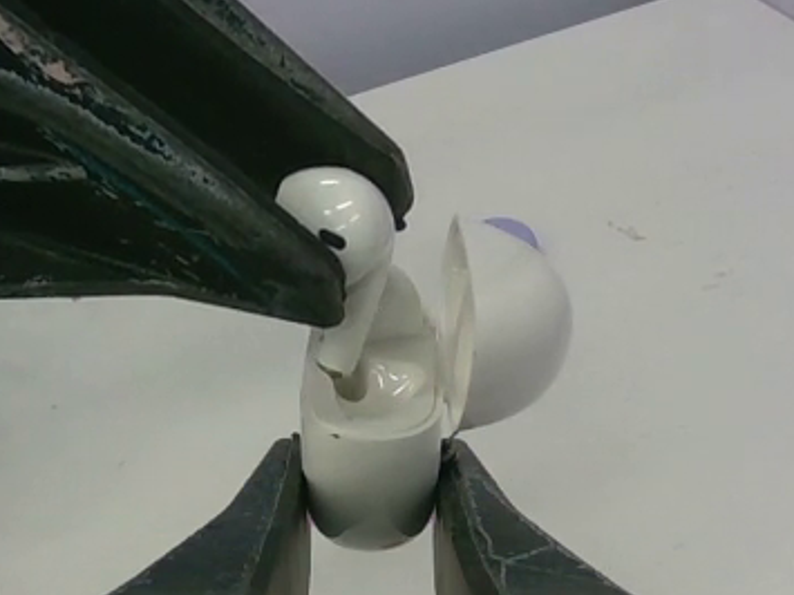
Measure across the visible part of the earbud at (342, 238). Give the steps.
True size ≈ 2.4 cm
Edges: (325, 169), (366, 332)
Apparent size = √((366 - 325)² + (332 - 169)²) = 168 px
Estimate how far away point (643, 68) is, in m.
0.710
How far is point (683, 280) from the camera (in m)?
0.541
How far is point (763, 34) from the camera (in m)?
0.722
